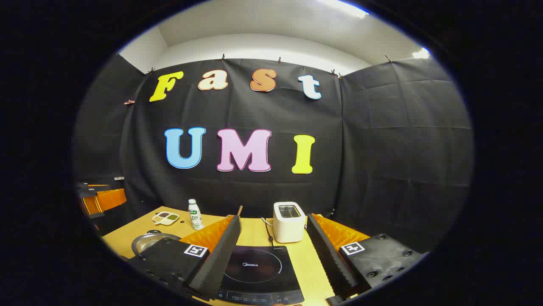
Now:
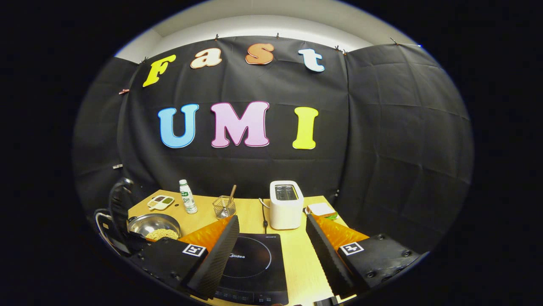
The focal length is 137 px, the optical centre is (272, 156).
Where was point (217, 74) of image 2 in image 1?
[224, 98]
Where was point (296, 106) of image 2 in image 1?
[295, 134]
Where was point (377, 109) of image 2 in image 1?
[369, 133]
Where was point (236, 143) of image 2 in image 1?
[241, 167]
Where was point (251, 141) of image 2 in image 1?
[254, 166]
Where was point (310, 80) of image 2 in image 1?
[308, 108]
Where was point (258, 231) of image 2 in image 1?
[265, 245]
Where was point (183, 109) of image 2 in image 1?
[190, 131]
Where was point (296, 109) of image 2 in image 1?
[295, 137]
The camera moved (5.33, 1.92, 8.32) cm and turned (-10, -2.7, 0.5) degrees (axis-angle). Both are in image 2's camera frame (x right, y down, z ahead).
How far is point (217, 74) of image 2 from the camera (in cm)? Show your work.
Same point in image 1: (224, 98)
Lens distortion: too large to triangulate
Depth ≈ 72.2 cm
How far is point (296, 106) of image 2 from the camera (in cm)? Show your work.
Same point in image 1: (295, 134)
Lens distortion: too large to triangulate
Depth ≈ 83.9 cm
